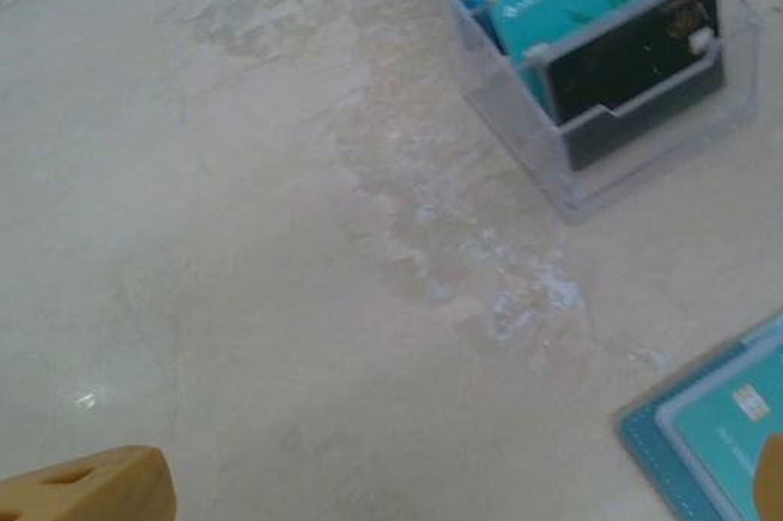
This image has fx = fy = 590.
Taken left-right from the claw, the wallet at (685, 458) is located 8.1 cm to the right.
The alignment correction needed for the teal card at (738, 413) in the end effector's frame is 10.1 cm to the right and 7.3 cm down.
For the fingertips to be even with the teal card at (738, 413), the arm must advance 9.5 cm.
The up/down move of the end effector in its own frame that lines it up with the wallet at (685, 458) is 8.6 cm down.
